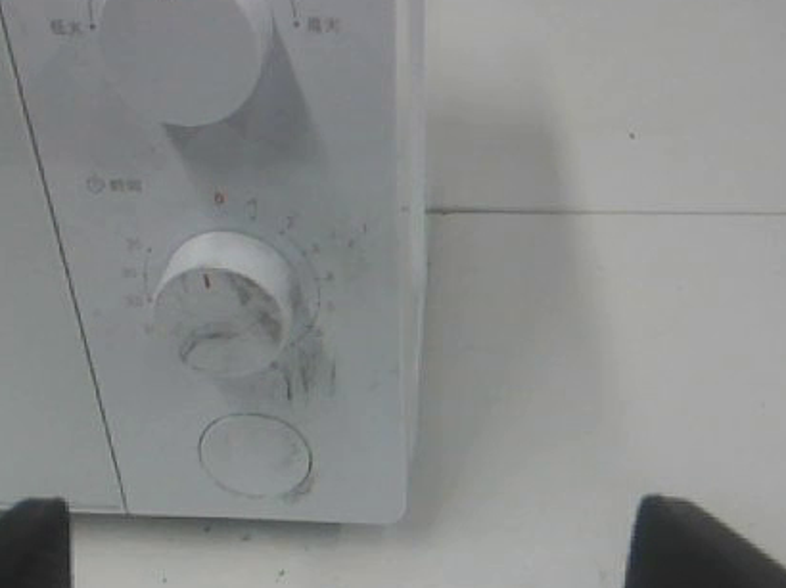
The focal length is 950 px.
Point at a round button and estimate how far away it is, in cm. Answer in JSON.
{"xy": [257, 458], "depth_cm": 29.7}
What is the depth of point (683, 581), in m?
0.104
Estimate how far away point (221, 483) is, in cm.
30.5
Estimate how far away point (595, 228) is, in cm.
50.5
